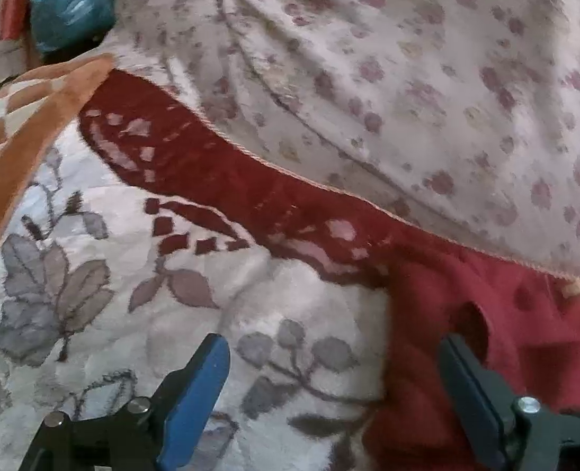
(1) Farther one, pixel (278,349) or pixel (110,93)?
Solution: pixel (110,93)
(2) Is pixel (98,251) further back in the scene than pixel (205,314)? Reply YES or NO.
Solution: YES
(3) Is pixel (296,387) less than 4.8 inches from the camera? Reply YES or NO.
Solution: NO
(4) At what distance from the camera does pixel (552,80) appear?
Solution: 9.2 inches
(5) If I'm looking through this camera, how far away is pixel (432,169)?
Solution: 12.0 inches
